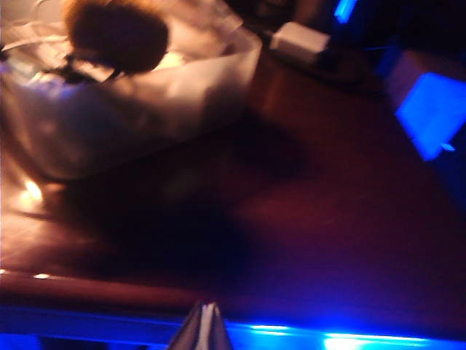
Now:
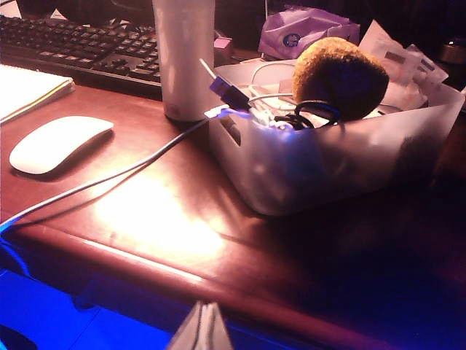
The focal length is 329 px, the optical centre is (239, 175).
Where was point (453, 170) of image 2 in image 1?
[261, 113]
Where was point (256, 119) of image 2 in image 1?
[18, 72]
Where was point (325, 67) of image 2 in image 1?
[93, 10]
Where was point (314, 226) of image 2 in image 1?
[119, 184]
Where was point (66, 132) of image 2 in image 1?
out of view
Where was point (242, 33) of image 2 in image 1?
out of view
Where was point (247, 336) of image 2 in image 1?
[38, 314]
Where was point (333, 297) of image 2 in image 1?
[132, 255]
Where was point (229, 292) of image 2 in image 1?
[11, 274]
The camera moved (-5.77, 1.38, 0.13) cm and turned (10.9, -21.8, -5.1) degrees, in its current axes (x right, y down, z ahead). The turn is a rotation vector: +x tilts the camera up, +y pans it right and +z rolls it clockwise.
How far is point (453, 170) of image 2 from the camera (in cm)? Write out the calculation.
Same point in image 1: (261, 113)
Lens distortion: small
With the camera's turn undone = (261, 113) rotated by (-10.9, 21.8, 5.1) degrees = (399, 182)
Shift in x = 399 - 453 = -54 px
Pixels from centre = 399 - 239 = 160 px
Depth = (focal length · move right - pixels from centre · move ahead) / shift = (329 · (-5.77) - 160 · 0.13) / (-54) = (-1898.33 - 20.8) / (-54) = -1919.13 / (-54) = 35.5 cm
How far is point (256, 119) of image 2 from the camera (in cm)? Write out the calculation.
Same point in image 1: (18, 72)
Lens distortion: small
With the camera's turn undone = (18, 72) rotated by (-10.9, 21.8, 5.1) degrees = (179, 137)
Shift in x = 179 - 256 = -77 px
Pixels from centre = 179 - 239 = -60 px
Depth = (focal length · move right - pixels from centre · move ahead) / shift = (329 · (-5.77) - (-60) · 0.13) / (-77) = (-1898.33 - (-7.8)) / (-77) = -1890.53 / (-77) = 24.6 cm
